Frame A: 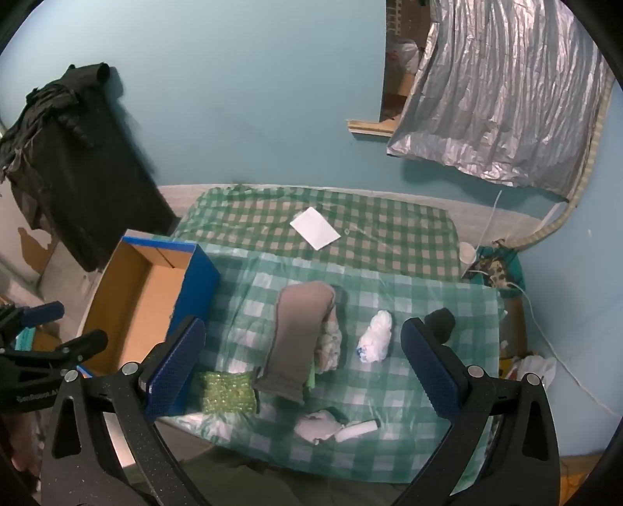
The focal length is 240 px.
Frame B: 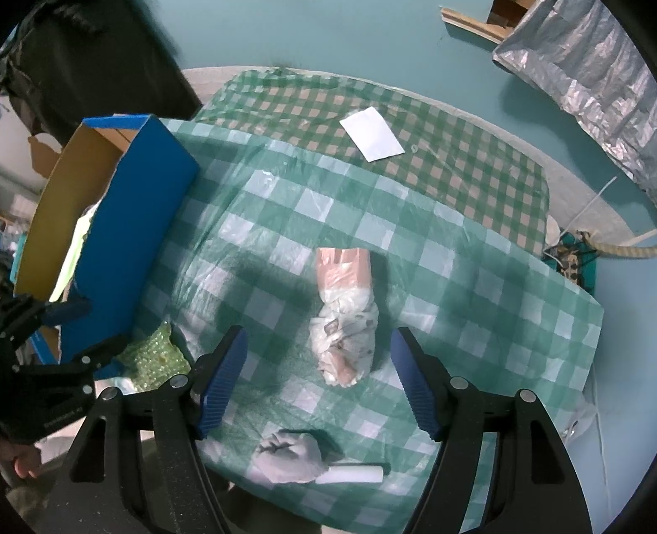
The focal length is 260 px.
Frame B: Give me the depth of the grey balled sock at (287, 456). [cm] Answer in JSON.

{"value_cm": 17.4}

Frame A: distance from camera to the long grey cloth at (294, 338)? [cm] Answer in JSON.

{"value_cm": 34.9}

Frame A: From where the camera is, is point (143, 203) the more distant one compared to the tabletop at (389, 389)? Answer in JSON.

{"value": true}

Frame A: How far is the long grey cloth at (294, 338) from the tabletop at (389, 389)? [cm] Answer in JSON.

{"value_cm": 18.5}

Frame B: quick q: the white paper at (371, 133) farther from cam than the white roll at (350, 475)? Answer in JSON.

{"value": true}

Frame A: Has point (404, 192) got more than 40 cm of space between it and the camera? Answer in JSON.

{"value": true}

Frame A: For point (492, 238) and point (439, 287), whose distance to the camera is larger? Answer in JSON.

{"value": "point (492, 238)"}

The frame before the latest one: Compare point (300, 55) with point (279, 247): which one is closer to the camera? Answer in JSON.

{"value": "point (300, 55)"}

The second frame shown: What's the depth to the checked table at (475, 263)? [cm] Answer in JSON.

{"value_cm": 23.9}

